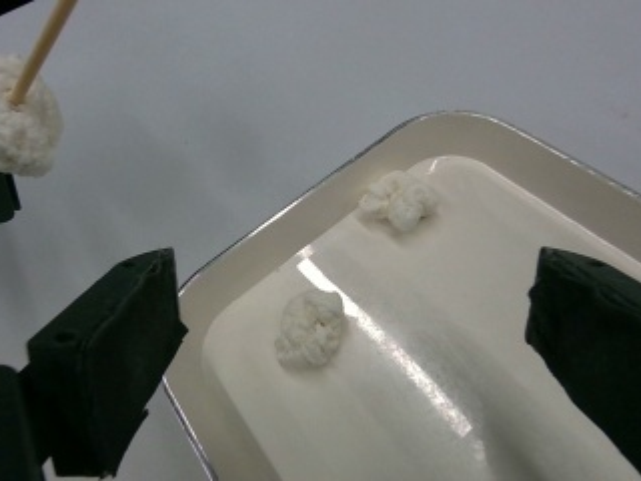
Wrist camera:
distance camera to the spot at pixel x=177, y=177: 20 cm
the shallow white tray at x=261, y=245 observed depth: 16 cm
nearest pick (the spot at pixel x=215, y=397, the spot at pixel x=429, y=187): the spot at pixel x=215, y=397
